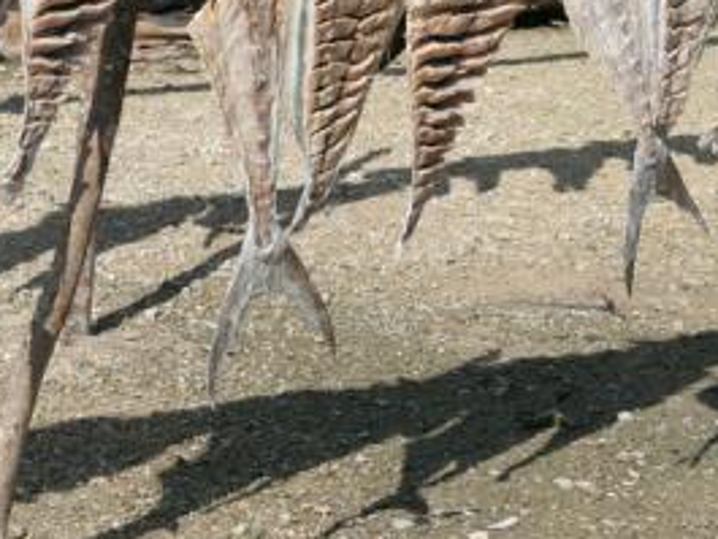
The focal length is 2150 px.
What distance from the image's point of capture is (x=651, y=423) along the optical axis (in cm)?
533

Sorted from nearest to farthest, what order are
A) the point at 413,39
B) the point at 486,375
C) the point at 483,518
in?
1. the point at 413,39
2. the point at 483,518
3. the point at 486,375

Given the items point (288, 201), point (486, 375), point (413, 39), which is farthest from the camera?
point (288, 201)

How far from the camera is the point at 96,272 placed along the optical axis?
6.40m

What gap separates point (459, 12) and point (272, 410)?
198cm

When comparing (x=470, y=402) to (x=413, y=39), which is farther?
(x=470, y=402)

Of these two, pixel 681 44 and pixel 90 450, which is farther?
pixel 90 450

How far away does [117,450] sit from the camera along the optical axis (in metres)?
5.05

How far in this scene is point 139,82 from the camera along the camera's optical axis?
8643 millimetres

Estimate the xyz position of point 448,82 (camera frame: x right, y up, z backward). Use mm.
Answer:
(150, 312, -3592)

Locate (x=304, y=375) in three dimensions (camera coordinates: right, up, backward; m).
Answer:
(-0.14, -0.27, -5.59)

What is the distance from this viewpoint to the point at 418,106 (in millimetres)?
3586

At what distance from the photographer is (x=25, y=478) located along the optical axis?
4896 millimetres

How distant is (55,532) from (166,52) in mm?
4643

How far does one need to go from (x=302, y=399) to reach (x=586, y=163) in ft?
8.11

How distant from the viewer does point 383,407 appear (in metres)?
5.39

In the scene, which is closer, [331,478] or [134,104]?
[331,478]

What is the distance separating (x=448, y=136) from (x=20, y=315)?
2.62 meters

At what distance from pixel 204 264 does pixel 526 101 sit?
2380 millimetres

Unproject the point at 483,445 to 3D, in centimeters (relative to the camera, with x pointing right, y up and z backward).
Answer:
(30, -42, -518)

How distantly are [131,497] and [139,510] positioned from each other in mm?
77

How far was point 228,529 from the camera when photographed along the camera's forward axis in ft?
15.3

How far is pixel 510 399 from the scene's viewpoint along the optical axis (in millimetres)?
5479
